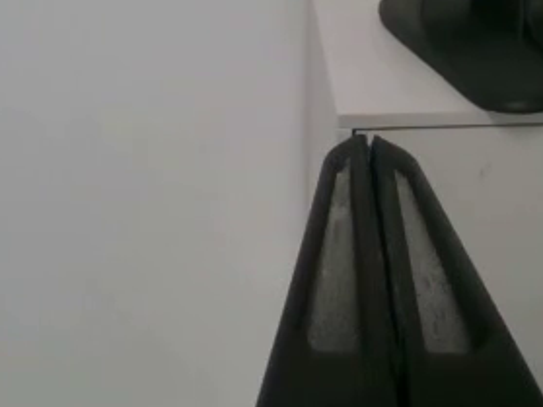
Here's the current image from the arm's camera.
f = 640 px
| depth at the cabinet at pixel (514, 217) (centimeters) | 39.3 |
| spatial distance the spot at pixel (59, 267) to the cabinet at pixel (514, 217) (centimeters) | 54.1 |
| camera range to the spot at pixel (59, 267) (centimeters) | 75.4 |
